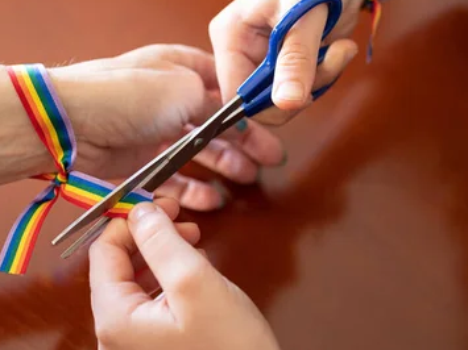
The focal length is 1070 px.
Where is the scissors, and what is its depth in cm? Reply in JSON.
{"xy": [212, 125], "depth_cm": 48.0}
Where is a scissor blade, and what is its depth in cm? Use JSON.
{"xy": [120, 191], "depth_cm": 46.6}
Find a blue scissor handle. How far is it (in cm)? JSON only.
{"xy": [268, 66], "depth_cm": 48.7}
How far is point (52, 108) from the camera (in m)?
0.50
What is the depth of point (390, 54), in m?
0.59
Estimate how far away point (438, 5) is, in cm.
62.5
